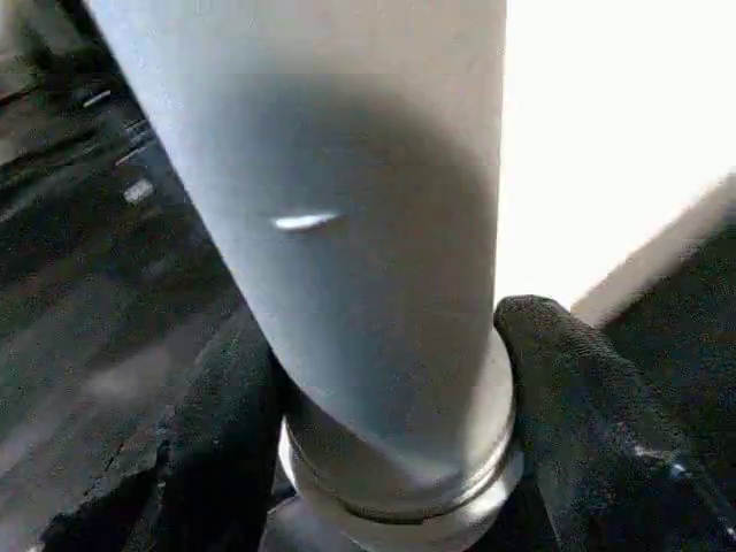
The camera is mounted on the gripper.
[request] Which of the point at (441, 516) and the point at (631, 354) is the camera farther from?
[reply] the point at (631, 354)
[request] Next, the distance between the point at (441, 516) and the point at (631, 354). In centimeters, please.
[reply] 9.6 cm
